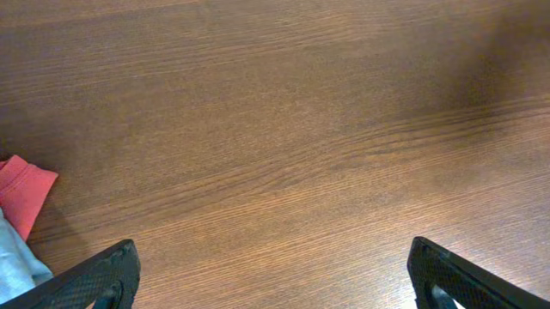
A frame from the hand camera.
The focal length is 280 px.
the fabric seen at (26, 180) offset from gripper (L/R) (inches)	9.7 left
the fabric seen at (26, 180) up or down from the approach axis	down
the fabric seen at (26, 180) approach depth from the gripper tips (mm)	162
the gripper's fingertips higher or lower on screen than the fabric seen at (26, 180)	lower
